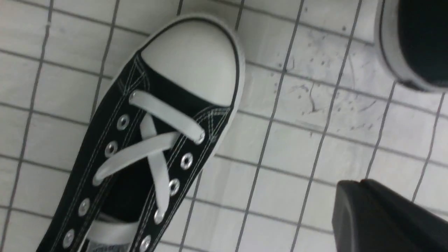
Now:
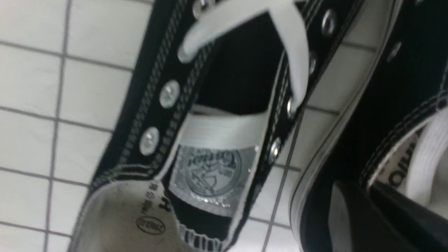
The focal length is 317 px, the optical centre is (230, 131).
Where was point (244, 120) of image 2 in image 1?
[125, 227]
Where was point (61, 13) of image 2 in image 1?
[21, 131]
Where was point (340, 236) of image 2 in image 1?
on the gripper
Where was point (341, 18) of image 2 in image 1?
[196, 155]
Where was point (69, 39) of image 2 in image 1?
[25, 149]
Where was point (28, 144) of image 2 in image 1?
out of view
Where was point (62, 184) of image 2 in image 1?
out of view
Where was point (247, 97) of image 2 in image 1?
[129, 210]
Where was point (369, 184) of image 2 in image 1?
on the gripper
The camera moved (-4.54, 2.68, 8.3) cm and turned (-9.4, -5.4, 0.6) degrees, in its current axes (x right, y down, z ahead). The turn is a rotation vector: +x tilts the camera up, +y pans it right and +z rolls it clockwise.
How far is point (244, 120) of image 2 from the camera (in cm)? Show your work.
Match in image 1: (125, 227)
Lens distortion: small
Corrected for the turn = (125, 227) rotated by (9.4, 5.4, -0.6) degrees = (161, 172)
Disparity in x = 161 - 244 = -83 px
Pixels from centre = 161 - 230 = -69 px
Depth = (focal length · move right - pixels from centre · move ahead) / disparity = (317 · (-4.54) - (-69) · 8.3) / (-83) = (-1439.18 - (-572.7)) / (-83) = -866.48 / (-83) = 10.4 cm
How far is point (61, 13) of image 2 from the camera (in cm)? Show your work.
Match in image 1: (21, 131)
Lens distortion: small
Corrected for the turn = (21, 131) rotated by (9.4, 5.4, -0.6) degrees = (59, 82)
Disparity in y = 82 - 13 = 69 px
Pixels from centre = 82 - 131 = -49 px
Depth = (focal length · move down - pixels from centre · move ahead) / disparity = (317 · 2.68 - (-49) · 8.3) / 69 = (849.56 - (-406.7)) / 69 = 1256.26 / 69 = 18.2 cm
